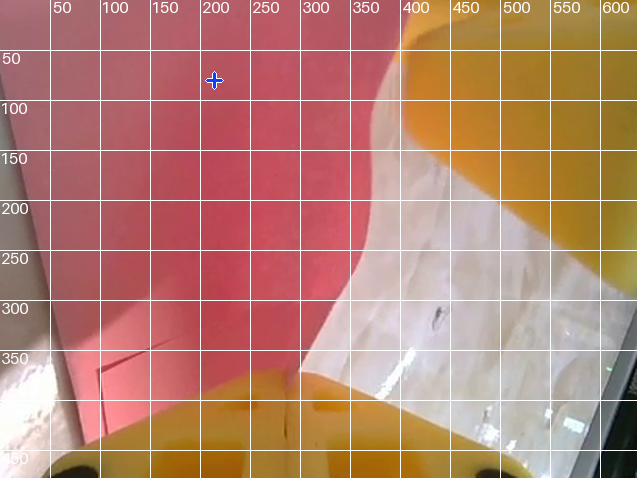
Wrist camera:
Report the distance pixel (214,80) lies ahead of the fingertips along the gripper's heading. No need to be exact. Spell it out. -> Two inches.
